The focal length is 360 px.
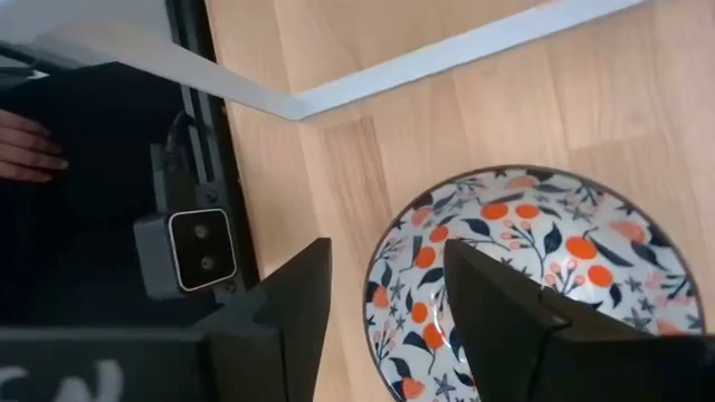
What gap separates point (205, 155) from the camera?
244 mm

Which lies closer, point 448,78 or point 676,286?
point 676,286

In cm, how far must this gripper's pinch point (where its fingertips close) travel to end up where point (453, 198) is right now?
6.1

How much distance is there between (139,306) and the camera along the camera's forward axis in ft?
0.92

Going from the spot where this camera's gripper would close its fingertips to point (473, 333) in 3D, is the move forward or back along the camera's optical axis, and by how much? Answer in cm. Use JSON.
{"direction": "back", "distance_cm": 2.2}

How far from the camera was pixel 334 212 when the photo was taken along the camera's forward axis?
8.89 inches

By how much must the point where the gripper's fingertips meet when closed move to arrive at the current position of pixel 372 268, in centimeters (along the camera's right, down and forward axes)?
(-0.4, 1.0, 4.4)

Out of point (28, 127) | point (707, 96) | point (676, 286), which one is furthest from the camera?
point (28, 127)

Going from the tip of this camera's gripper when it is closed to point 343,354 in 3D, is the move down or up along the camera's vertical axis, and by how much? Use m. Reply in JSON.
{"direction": "down", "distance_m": 0.077}

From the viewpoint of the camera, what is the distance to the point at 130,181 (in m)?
0.28

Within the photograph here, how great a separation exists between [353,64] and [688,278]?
0.19 meters

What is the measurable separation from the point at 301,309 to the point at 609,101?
200 millimetres

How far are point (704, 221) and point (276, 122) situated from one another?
0.780 feet

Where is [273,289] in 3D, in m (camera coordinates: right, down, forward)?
(-0.016, 0.017, 0.069)

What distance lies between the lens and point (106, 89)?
27.9 centimetres

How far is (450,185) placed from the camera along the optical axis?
150mm

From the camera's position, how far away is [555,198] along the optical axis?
0.492 feet

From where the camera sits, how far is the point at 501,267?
8.3cm

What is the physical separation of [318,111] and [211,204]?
0.09 meters

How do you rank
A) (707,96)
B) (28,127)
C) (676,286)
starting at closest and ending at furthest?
(676,286) → (707,96) → (28,127)

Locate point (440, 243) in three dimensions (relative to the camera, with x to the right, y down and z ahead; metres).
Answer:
(0.041, 0.021, 0.177)

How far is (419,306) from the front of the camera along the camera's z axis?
0.564ft

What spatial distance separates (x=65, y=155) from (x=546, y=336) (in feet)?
1.21

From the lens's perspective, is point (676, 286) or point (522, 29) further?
point (522, 29)

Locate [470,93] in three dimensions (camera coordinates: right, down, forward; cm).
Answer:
(6.5, -6.1, 20.4)

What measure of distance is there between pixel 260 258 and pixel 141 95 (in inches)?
6.05
